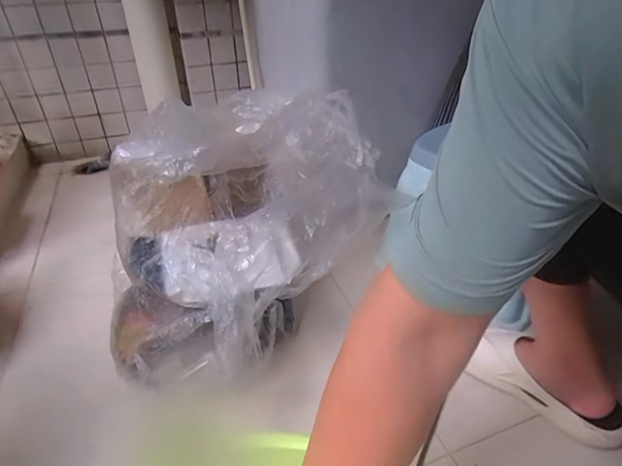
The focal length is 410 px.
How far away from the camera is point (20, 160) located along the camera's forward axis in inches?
46.38

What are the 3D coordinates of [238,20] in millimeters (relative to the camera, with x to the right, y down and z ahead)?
(-200, -582, 1119)

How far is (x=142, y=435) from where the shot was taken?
53.8 cm

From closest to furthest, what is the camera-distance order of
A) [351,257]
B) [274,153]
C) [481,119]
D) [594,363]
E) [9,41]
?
[481,119] → [594,363] → [274,153] → [351,257] → [9,41]

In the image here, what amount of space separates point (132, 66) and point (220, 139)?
0.82 meters

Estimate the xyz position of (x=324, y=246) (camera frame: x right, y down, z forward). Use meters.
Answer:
(0.019, 0.019, 0.589)

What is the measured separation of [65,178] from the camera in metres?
1.21

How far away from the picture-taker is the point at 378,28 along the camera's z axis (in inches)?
32.89

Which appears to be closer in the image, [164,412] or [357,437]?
[357,437]

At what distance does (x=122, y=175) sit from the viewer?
590mm

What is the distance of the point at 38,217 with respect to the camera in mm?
1121

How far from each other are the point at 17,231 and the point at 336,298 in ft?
2.95

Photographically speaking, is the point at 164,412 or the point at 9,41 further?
the point at 9,41

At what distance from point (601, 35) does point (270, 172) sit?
53.1 cm

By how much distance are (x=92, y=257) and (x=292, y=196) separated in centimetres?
56.0

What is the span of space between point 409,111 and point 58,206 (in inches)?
36.90

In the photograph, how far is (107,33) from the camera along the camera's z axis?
115.8 centimetres

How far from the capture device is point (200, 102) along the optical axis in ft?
4.03

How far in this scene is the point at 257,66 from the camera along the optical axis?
3.308 ft

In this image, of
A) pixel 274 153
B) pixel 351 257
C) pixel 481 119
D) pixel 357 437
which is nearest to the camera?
pixel 481 119

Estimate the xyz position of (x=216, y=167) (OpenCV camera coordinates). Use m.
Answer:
(-0.140, -0.096, 0.601)

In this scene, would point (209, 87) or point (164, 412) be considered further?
point (209, 87)

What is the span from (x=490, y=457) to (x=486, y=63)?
1.739 ft
